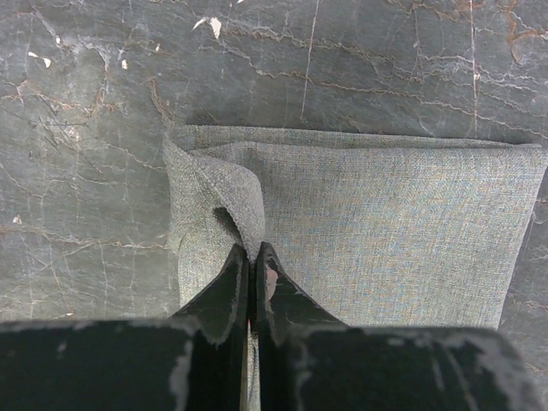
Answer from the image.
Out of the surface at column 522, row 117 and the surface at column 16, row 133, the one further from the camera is the surface at column 522, row 117.
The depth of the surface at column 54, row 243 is 6.9 inches.
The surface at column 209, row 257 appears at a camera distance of 7.1 inches.
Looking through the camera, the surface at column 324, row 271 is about 8.0 inches away.
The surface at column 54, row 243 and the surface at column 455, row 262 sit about 8.5 inches from each other.
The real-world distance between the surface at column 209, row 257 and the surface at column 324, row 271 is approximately 2.5 inches.
